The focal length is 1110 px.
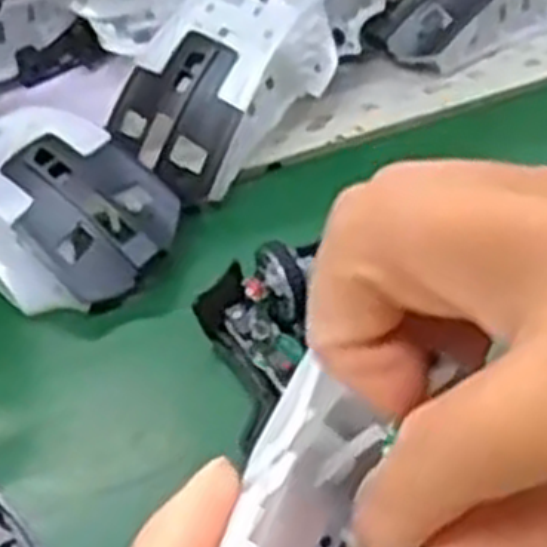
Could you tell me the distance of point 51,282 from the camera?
385mm

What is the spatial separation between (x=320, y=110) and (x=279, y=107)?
0.088 ft

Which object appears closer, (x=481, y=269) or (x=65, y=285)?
(x=481, y=269)

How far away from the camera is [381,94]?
457 millimetres

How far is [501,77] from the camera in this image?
46.5 centimetres

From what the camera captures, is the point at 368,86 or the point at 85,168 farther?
the point at 368,86

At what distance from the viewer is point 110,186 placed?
1.294 feet

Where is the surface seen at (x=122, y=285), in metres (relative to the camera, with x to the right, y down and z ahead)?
(-0.052, 0.004, 0.382)

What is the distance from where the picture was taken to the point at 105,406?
37.5 centimetres

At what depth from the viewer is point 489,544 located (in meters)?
0.203

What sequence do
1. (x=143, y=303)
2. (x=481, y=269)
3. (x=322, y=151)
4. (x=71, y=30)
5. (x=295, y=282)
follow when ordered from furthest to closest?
(x=71, y=30), (x=322, y=151), (x=143, y=303), (x=295, y=282), (x=481, y=269)

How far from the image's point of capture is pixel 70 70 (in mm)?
490

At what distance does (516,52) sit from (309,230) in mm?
131

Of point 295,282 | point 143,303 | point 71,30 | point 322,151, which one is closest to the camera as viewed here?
point 295,282

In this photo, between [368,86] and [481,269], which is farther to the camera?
[368,86]

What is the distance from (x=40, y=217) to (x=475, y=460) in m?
0.239

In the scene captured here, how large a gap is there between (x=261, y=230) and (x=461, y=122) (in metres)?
0.098

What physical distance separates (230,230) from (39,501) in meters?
0.121

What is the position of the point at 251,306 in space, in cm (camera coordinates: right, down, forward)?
(-0.7, 1.0, 36.1)

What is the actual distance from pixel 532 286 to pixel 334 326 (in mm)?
35

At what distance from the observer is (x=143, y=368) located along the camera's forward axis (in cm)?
38.1

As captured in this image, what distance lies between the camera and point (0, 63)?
1.571ft

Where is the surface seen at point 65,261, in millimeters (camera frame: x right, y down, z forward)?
(-72, -4, 383)
